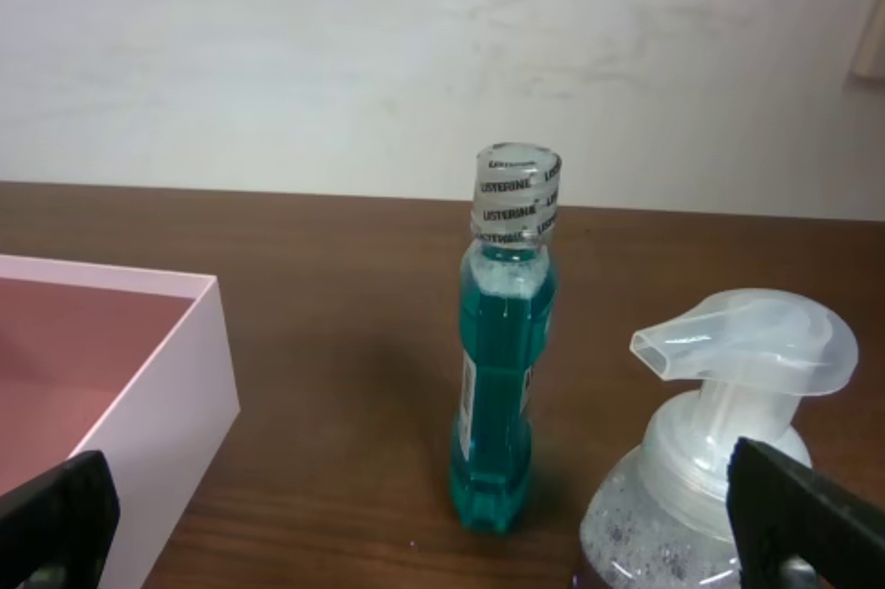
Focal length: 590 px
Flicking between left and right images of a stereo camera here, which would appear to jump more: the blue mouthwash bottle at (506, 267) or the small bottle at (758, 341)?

the small bottle

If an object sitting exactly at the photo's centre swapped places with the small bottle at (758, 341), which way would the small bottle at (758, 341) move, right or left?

left

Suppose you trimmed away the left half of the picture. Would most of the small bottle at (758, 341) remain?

yes

